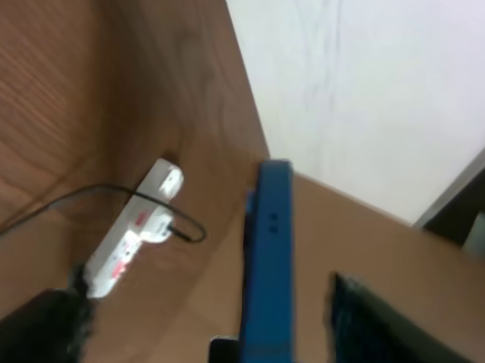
- Tell me how far into the scene the socket at (x=132, y=240) sits, measured from the camera. Give it in m.
= 0.493
- Estimate how far the socket at (x=132, y=240) sits to the left or right of the gripper tips. Give it in m.
= left by 0.109
